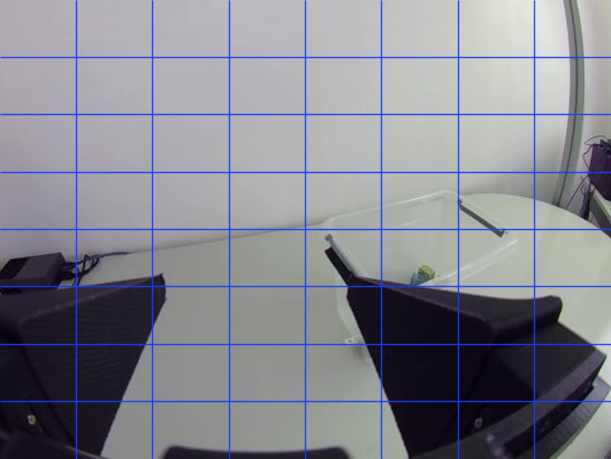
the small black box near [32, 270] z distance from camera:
49 cm.
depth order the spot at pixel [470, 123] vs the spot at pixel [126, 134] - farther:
The spot at pixel [470, 123].
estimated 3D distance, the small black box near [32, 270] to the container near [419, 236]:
92 cm.
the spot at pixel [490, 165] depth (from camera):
87 cm.
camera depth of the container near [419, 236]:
52 cm.
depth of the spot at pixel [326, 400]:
36 cm.
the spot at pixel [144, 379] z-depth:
37 cm.
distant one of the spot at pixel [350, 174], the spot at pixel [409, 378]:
The spot at pixel [350, 174].
